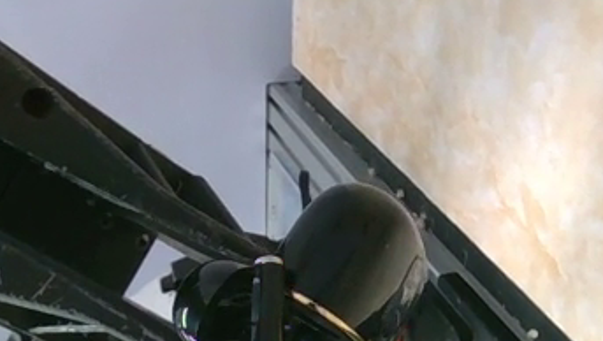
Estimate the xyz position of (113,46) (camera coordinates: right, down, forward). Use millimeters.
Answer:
(-175, -113, 718)

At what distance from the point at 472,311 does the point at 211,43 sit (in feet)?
1.347

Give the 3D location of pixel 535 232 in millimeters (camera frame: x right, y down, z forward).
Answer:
(115, 31, 379)

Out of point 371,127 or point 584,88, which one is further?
point 371,127

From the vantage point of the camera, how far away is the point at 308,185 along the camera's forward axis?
69.2cm

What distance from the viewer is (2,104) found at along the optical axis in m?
0.189

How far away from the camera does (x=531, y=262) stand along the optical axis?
38.5cm

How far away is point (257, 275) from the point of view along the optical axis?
0.142 metres

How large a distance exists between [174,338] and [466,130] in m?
0.292

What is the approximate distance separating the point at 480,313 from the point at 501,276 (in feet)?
0.119

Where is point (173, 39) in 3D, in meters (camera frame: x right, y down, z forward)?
(-0.122, -0.122, 0.733)

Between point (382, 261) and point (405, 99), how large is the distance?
0.360m

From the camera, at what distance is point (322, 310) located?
0.481ft

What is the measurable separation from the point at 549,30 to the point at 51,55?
48.7 centimetres

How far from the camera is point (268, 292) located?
0.455ft

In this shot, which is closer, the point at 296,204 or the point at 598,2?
the point at 598,2

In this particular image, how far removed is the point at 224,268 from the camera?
150 millimetres

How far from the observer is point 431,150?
18.64 inches

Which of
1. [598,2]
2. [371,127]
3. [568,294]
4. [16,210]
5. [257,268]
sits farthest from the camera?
[371,127]

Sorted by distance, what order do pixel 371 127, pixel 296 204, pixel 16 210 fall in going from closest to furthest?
pixel 16 210
pixel 371 127
pixel 296 204

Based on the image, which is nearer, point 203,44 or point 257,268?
point 257,268

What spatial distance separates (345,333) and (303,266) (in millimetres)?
16

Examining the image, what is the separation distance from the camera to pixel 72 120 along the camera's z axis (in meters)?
0.191
